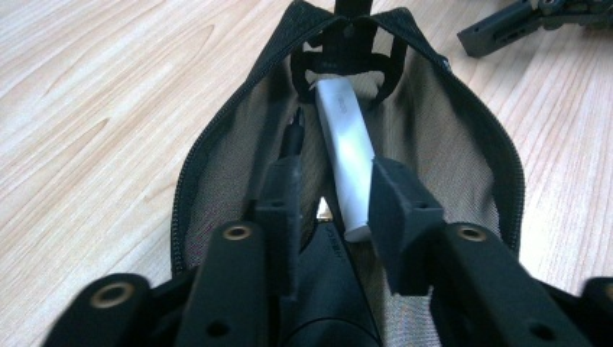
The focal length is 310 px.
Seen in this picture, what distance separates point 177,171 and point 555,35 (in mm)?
277

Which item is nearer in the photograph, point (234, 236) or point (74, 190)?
point (234, 236)

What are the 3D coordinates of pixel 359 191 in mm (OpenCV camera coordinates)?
(24, 8, 143)

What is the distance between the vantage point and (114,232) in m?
0.16

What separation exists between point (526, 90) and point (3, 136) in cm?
32.1

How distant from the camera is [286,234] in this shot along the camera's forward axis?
0.249 ft

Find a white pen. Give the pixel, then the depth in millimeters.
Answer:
(347,145), 156 millimeters

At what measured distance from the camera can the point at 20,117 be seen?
18.7 cm

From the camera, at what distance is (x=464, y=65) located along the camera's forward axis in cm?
21.1

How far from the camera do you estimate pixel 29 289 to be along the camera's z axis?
144 mm

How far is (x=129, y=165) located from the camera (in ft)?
0.57

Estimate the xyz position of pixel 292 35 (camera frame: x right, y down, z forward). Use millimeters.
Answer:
(-5, -49, 112)

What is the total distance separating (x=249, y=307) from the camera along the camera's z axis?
0.05 meters

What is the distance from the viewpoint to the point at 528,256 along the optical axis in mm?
154

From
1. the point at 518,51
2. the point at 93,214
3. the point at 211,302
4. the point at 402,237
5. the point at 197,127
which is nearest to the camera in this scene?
the point at 211,302

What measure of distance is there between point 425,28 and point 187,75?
0.17m

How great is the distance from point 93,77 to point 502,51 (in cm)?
27.7

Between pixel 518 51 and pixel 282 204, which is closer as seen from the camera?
pixel 282 204

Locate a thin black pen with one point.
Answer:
[292, 133]
